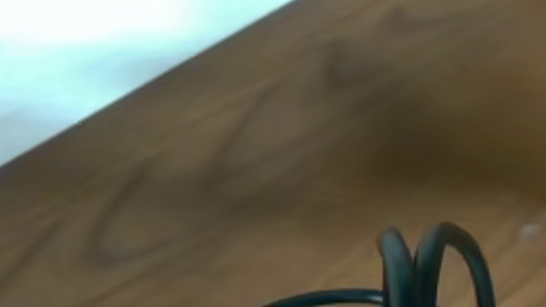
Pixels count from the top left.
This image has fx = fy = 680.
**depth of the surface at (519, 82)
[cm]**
Looks like 60.6 centimetres.

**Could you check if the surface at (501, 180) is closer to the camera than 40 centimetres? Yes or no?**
No

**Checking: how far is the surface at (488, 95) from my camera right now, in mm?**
It's about 599 millimetres away.

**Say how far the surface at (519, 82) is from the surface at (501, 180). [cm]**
The distance is about 11.2 centimetres.

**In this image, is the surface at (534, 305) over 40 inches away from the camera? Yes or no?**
No

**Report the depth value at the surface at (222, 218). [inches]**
It's 21.2 inches away.

